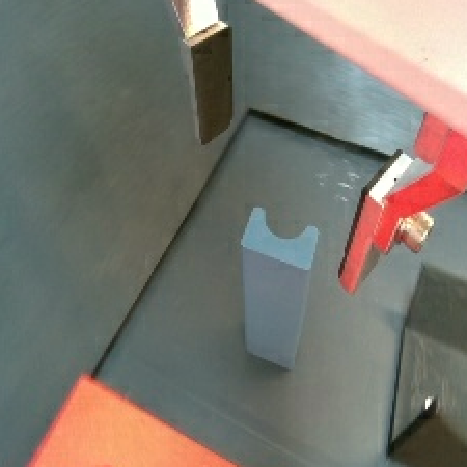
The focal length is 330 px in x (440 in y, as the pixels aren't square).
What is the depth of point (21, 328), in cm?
21.0
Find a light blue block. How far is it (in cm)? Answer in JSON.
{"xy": [277, 270], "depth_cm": 17.7}
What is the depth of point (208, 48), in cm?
12.2
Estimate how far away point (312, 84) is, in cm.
36.1
